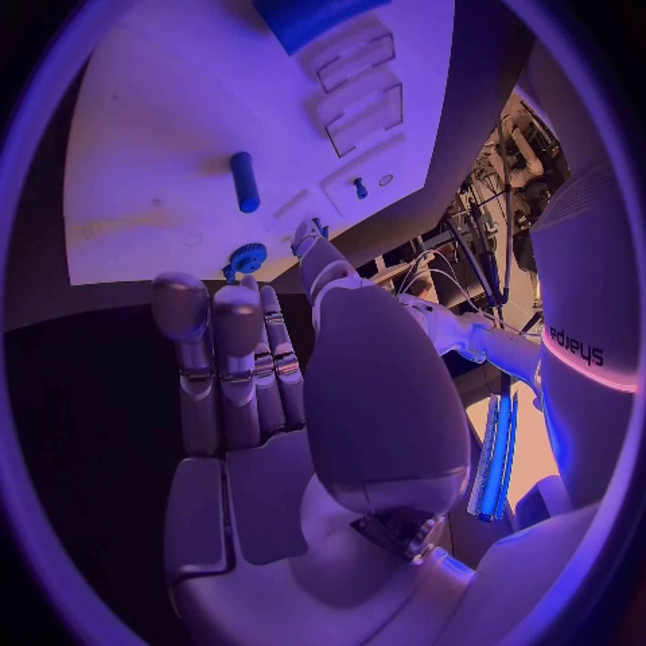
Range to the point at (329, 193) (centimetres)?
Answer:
20.8
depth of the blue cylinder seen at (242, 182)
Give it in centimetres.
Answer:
10.6
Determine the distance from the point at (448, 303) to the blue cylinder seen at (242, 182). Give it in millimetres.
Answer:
1603
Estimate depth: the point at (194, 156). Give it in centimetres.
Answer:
9.3
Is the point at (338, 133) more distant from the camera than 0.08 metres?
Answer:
Yep
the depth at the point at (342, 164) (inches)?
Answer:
6.9
